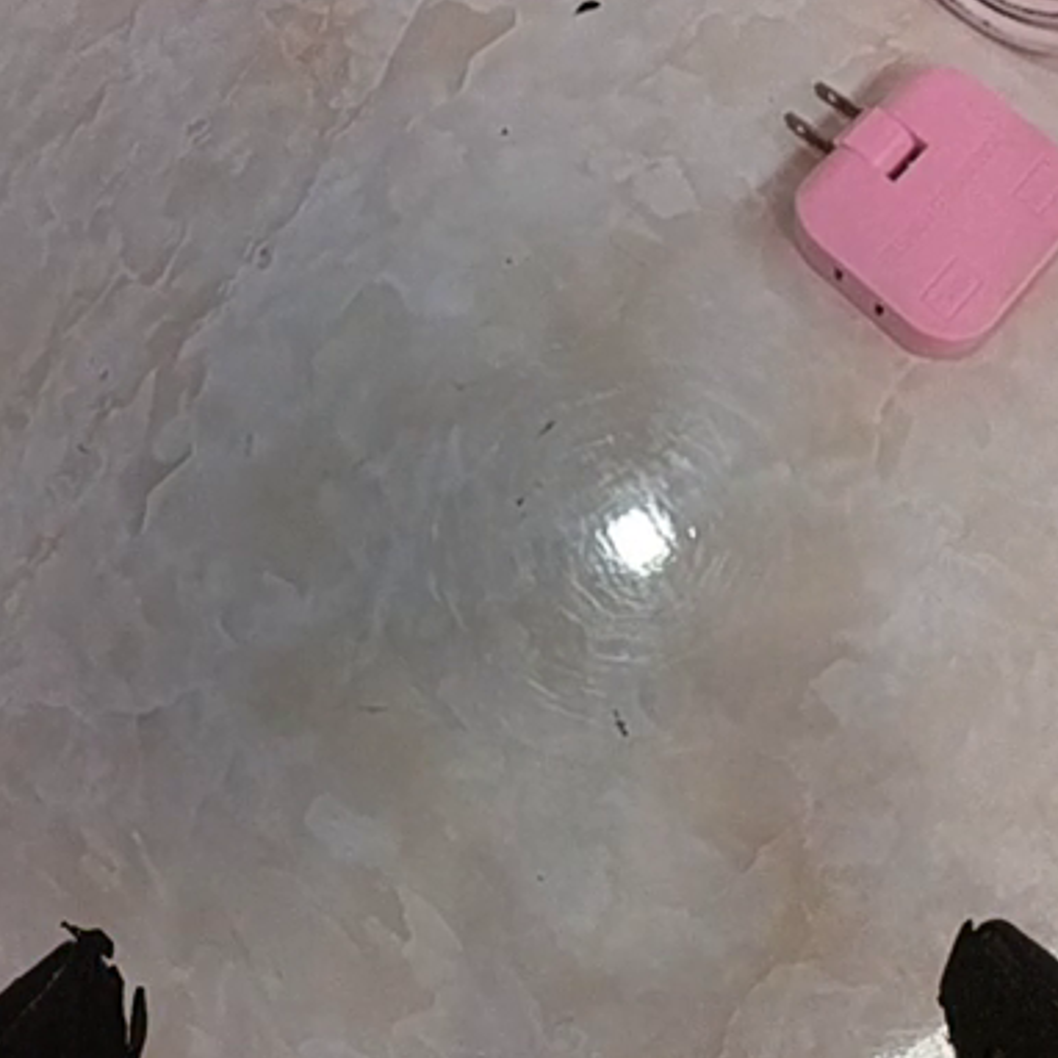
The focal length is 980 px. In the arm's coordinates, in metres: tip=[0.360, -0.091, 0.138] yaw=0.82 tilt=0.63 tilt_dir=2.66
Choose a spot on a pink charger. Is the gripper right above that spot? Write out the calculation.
Pink charger: at (940, 206)
Where the gripper would land: (636, 810)
Gap right in the picture ≈ 0.078 m
Gap up in the picture ≈ 0.136 m
Picture right, in the arm's axes = (cos(yaw), sin(yaw)) = (cos(0.82), sin(0.82)) = (0.682, 0.731)
Picture up, in the arm's axes = (-sin(yaw), cos(yaw)) = (-0.731, 0.682)
Move = gap right · picture right + gap up · picture up = 0.078 · (0.682, 0.731) + 0.136 · (-0.731, 0.682) = (-0.046, 0.150) m
Goal = tip + move = (0.360, -0.091) + (-0.046, 0.150) = (0.314, 0.059) m
Length of the move = √((-0.046)² + 0.150²) = 0.157 m
Lined up (within 0.02 m)? 0.157 ≥ 0.02, so no
